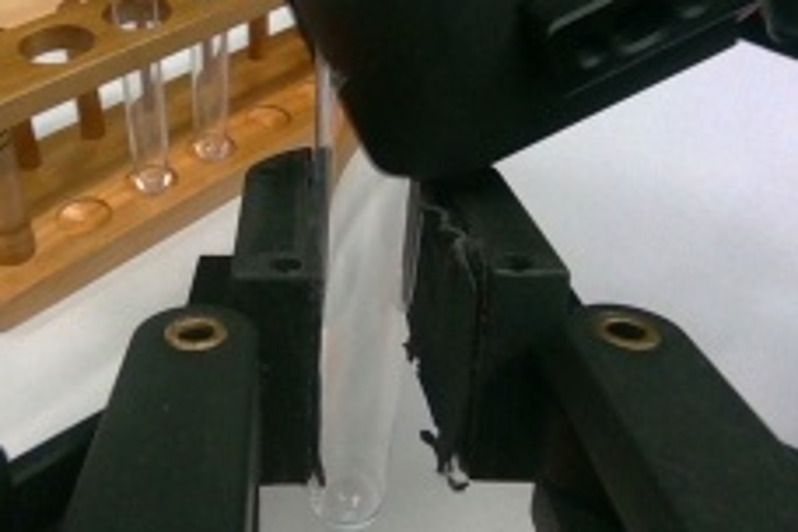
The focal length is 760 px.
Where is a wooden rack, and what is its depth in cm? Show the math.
Pixel: (40, 218)
Edge pixels: (59, 13), (156, 238)
Size in pixels = √((156 − 59)² + (238 − 13)²) = 245 px
Real size ≈ 8.8 cm
Distance from the camera = focal length × real size / size in pixels = 760 × 8.8 / 245 = 27.3 cm
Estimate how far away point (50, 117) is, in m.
0.343
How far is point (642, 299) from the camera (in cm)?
27.6
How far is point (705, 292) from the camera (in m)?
0.279
